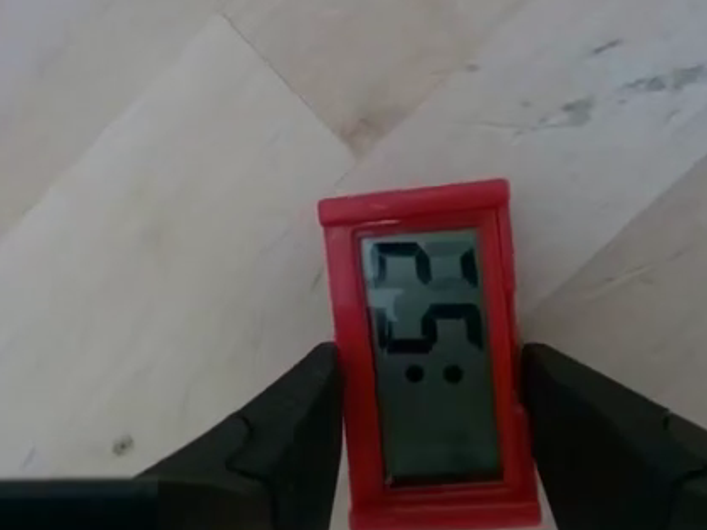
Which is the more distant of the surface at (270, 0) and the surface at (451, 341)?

surface at (270, 0)

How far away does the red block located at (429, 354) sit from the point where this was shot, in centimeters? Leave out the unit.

9.7

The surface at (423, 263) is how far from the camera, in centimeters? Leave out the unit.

9.6

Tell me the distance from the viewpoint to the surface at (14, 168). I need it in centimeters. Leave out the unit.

12.8

